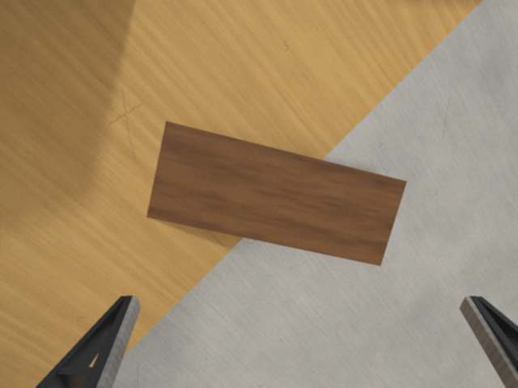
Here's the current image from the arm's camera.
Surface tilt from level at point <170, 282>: 0°
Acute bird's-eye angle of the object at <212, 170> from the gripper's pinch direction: 15°
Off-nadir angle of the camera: 18°
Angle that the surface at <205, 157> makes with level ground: 8°
